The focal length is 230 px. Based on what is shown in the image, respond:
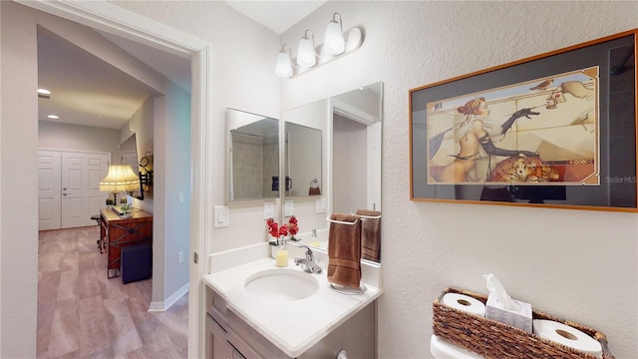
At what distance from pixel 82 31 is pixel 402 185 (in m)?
2.63

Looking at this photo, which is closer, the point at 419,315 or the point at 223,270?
the point at 419,315

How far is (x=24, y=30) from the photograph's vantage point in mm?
1333

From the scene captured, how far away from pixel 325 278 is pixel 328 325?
1.34ft

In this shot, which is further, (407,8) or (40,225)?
(40,225)

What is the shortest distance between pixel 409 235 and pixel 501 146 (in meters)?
0.51

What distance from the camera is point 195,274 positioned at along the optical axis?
133cm

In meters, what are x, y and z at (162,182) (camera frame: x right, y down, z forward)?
(-1.74, 0.04, 2.60)

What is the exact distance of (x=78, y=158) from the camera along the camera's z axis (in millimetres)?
5699

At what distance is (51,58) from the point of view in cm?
234

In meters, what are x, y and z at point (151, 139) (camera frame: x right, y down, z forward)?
(-2.20, -0.53, 3.06)

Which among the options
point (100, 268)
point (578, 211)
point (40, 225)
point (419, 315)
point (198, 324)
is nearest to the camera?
point (578, 211)

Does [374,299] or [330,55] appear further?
[330,55]

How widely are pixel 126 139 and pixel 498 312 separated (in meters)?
6.73

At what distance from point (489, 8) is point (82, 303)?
13.9 ft

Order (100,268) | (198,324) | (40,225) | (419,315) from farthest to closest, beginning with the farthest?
(40,225)
(100,268)
(198,324)
(419,315)

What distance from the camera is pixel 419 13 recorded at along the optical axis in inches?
42.1

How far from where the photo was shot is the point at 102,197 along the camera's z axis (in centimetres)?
610

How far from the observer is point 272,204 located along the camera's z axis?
5.51 feet

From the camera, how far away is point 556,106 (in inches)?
29.8

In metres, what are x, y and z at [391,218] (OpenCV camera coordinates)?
(0.35, 0.19, 1.14)

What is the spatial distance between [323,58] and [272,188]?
91cm

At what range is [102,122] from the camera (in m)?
5.21
